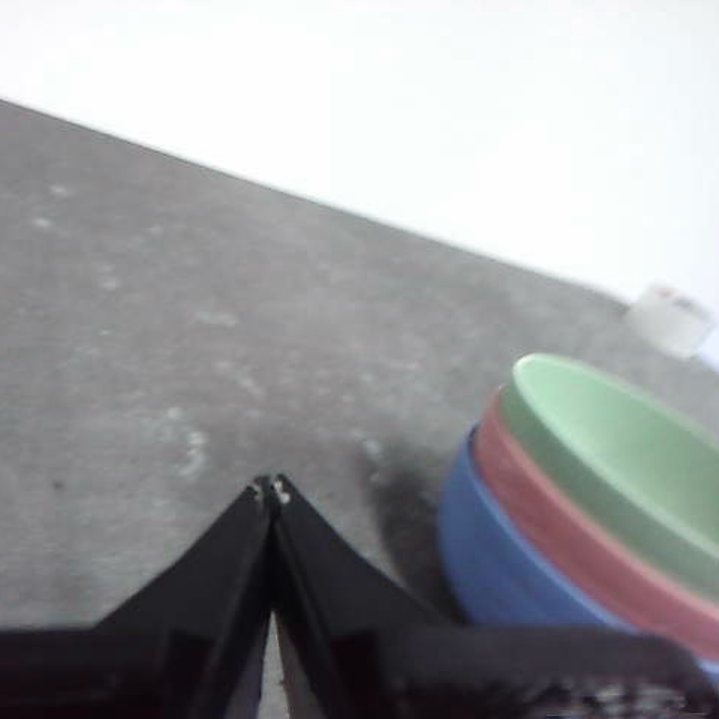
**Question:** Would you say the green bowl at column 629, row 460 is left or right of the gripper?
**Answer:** right

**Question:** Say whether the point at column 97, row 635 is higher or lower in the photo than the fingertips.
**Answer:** lower

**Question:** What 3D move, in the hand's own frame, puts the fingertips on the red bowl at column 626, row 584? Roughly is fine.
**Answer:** 126 mm right, then 87 mm down, then 83 mm forward

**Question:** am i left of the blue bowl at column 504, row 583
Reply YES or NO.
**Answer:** YES

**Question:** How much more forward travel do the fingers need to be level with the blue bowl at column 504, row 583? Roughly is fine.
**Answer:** 112 mm

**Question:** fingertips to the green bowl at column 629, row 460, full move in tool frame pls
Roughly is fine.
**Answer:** 193 mm right, then 108 mm down, then 211 mm forward

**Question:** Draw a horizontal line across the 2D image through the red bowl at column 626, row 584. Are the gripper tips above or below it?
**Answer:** above

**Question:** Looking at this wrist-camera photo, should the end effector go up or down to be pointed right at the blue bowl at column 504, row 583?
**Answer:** down

